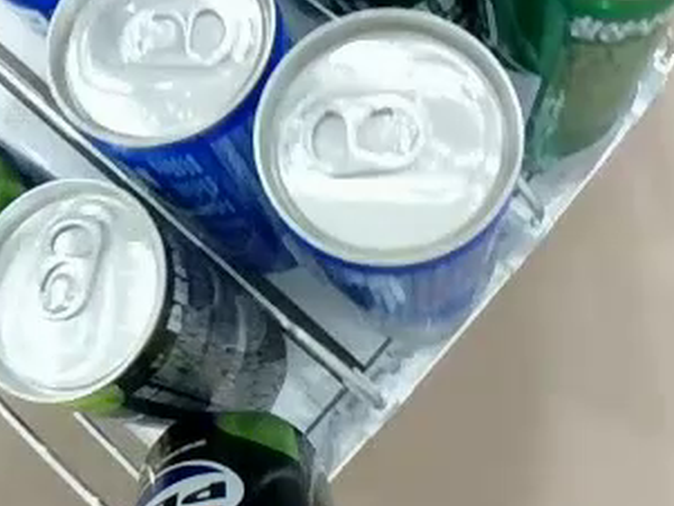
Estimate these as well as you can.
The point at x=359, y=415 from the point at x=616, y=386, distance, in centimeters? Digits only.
9.4
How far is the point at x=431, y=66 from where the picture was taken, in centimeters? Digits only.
15.6
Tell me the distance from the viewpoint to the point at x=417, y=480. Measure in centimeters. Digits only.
27.8
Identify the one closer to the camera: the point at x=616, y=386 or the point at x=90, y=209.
point at x=90, y=209
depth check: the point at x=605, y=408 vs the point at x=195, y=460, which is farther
point at x=605, y=408
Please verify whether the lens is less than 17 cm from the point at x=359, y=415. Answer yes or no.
no
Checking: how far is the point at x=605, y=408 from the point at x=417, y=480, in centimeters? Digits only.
7.3
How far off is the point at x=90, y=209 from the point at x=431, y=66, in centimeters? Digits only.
8.2
